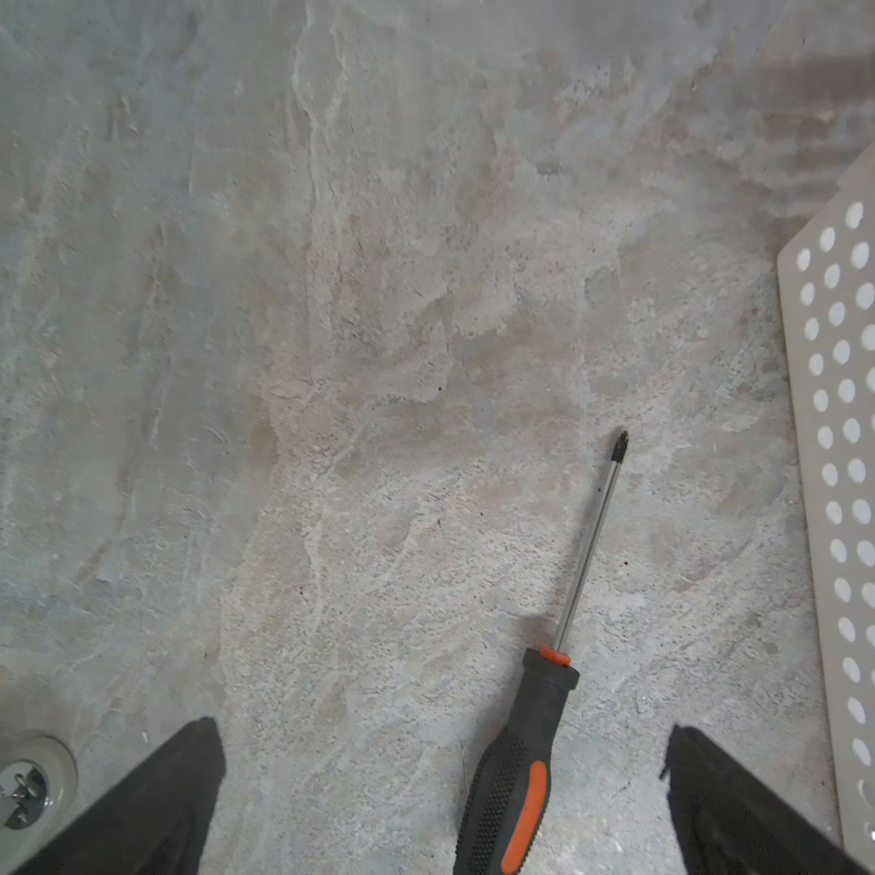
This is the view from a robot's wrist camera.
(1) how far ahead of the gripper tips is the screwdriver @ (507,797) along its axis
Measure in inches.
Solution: Around 2.3 in forward.
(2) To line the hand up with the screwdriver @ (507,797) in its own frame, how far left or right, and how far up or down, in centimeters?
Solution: It's 2.5 cm to the right and 11.8 cm down.
